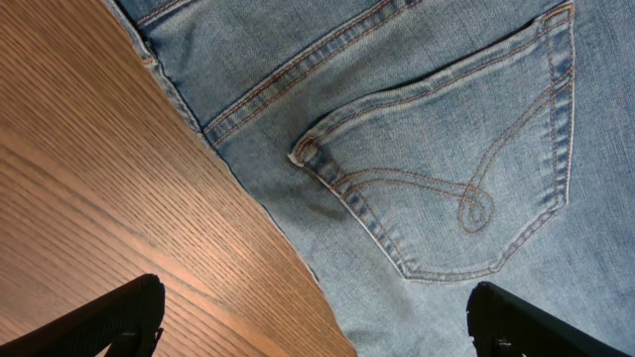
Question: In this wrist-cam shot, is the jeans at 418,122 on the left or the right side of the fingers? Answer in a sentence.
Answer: Compared with the jaws, the jeans at 418,122 is off to the right.

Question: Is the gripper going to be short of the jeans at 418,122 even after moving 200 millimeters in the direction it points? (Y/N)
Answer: N.

